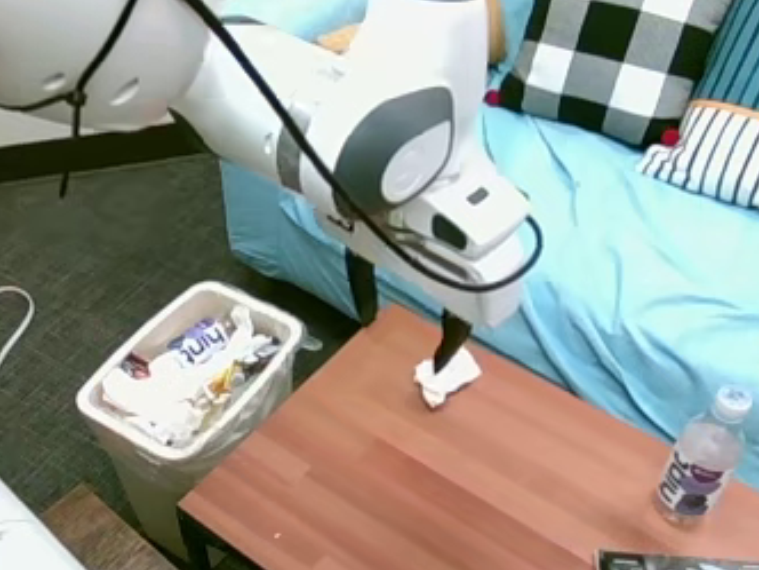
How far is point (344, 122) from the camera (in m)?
0.54
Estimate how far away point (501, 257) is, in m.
0.67
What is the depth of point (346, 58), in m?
0.56
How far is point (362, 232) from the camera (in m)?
0.76
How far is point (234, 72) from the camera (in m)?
0.58
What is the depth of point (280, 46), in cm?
58.2
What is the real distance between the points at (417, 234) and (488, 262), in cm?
7.3
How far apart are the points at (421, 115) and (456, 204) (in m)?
0.11
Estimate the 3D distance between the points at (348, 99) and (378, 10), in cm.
7.0
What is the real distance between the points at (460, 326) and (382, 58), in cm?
27.2
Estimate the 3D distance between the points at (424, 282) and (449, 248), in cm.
6.6
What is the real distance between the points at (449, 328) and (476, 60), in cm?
23.6
